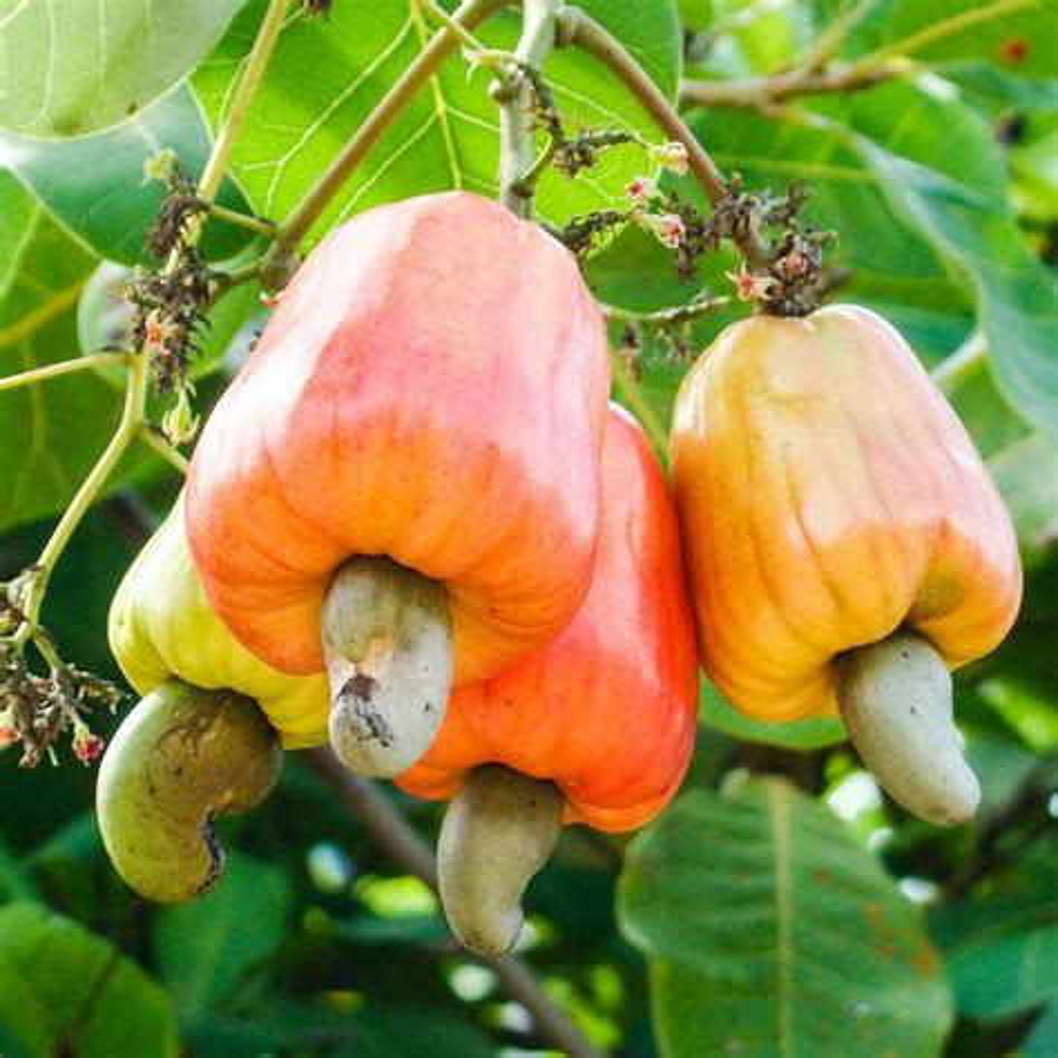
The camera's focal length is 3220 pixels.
Input: Give me the direct distance from the cluster of cashew fruit @ 541,561 to the twig @ 85,494. Answer in m.
Output: About 0.102 m, straight-line.
Input: Report the point-to-point distance between the grey cashew nut shell @ 181,786 and pixel 398,585. Answer in m.
Output: Around 0.066 m.
Input: Find the depth of the twig @ 85,494. Answer in m.
Output: The camera is 0.538 m from the twig @ 85,494.
Input: Guess how far the cluster of cashew fruit is from the lens. Answer in m.
Output: Estimated at 0.470 m.
